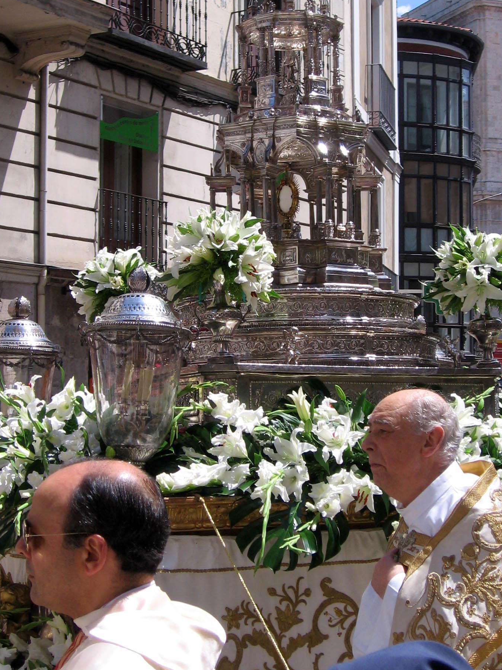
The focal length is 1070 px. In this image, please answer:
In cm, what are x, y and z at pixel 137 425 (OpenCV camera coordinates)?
(-44, 35, 413)

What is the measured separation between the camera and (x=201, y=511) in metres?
4.10

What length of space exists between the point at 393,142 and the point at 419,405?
1707cm

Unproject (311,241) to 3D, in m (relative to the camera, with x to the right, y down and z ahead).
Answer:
(0.37, -0.57, 6.54)

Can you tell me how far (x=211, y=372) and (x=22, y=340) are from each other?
1.03 meters

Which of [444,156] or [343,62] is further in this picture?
[444,156]

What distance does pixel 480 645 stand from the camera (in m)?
2.92

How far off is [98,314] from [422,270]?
2784 centimetres

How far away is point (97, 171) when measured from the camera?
42.3 feet

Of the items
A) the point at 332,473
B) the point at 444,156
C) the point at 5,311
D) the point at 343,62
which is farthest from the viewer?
the point at 444,156

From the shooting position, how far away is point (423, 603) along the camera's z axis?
2954 mm

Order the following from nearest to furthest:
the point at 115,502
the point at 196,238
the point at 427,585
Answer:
1. the point at 115,502
2. the point at 427,585
3. the point at 196,238

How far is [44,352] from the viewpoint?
5441 millimetres

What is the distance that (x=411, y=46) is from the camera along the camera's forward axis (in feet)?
111

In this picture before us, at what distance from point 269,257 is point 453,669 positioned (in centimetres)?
390

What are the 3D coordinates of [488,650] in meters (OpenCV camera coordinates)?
(0.65, 0.86, 2.92)

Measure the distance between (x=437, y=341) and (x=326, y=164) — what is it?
129cm

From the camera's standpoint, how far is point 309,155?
6687 millimetres

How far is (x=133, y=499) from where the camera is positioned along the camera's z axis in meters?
2.24

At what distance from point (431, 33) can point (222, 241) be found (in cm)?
3096

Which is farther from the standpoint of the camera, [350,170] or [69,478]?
[350,170]

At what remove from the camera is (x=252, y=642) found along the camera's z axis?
4.07 metres

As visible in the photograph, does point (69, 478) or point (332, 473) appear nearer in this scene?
point (69, 478)
